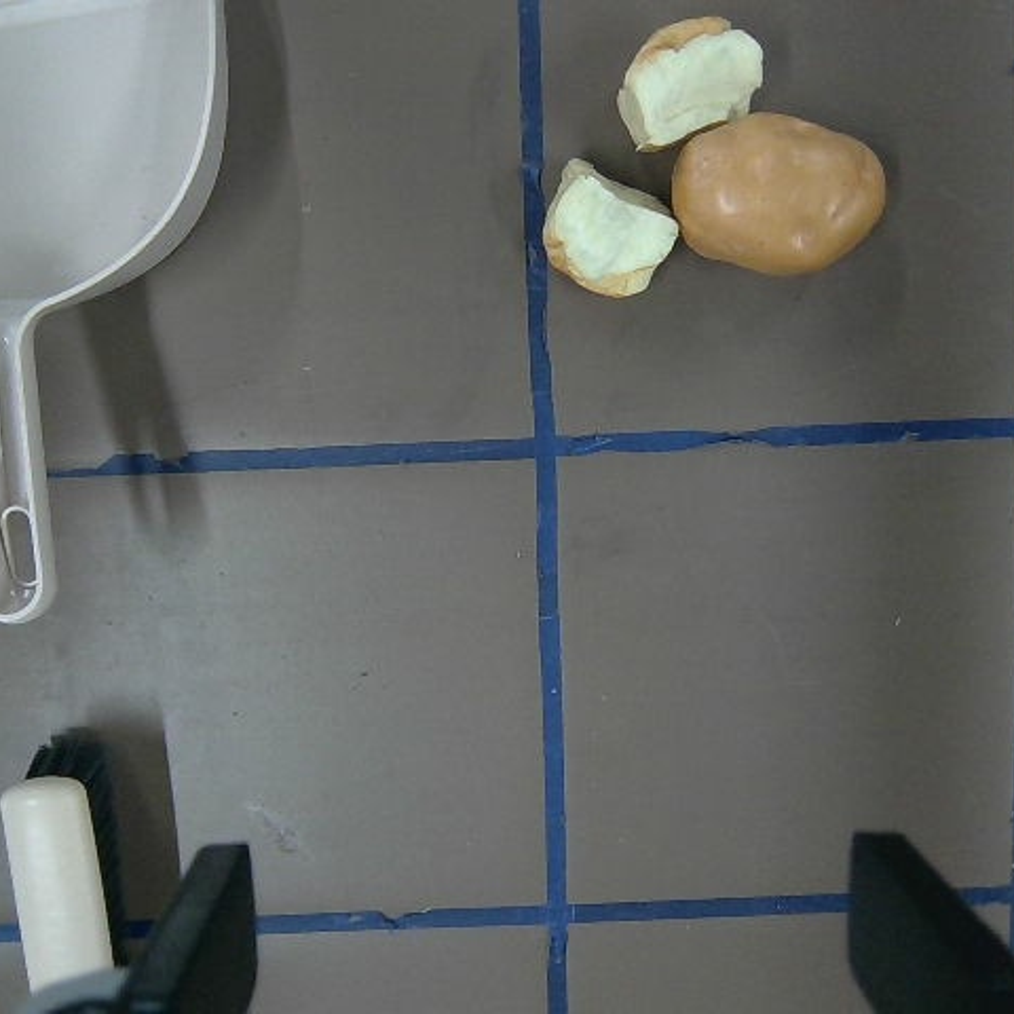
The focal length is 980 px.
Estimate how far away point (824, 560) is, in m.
0.484
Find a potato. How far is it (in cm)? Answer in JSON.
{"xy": [778, 195], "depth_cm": 42.8}
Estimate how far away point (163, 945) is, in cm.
11.6
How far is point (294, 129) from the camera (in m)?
0.464
